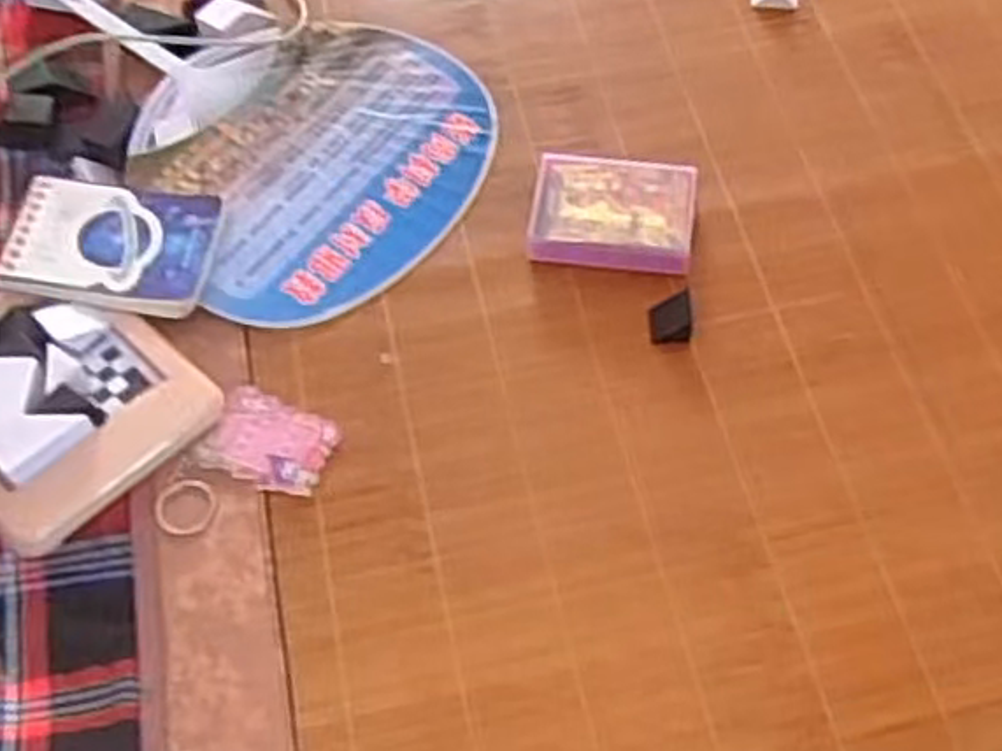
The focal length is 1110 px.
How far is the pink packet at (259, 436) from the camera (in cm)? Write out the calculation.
Edges: (206, 434), (321, 482)
Real size ≈ 6.7 cm
Apparent size = sqrt((321 - 206)^2 + (482 - 434)^2) = 125 px
Depth = focal length * real size / apparent size = 1110 * 6.7 / 125 = 59.5 cm
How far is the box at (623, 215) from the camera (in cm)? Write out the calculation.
Edges: (531, 207), (696, 224)
Real size ≈ 9.9 cm
Apparent size = sqrt((696 - 531)^2 + (224 - 207)^2) = 166 px
Depth = focal length * real size / apparent size = 1110 * 9.9 / 166 = 66.2 cm
